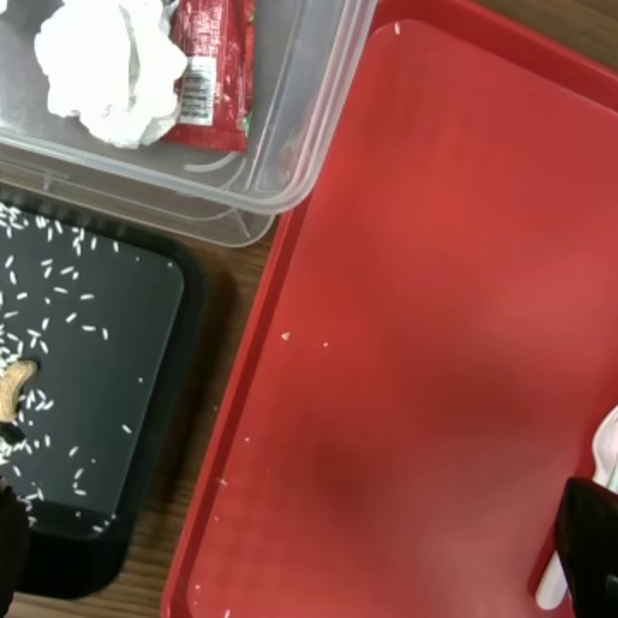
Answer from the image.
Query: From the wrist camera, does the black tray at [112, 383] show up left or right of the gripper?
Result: From what I can see, left.
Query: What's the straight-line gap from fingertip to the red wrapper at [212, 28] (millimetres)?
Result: Approximately 253mm.
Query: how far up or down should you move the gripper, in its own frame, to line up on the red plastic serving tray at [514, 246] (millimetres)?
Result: Shift 43mm down.
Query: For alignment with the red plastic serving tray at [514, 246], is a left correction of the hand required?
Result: No
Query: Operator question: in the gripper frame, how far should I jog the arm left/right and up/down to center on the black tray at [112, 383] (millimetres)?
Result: It's 97mm left and 96mm down in the gripper's frame.
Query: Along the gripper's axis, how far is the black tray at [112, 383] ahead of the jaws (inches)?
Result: Approx. 7.2in.
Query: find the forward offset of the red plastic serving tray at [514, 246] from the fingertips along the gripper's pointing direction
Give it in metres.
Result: It's 0.256m.
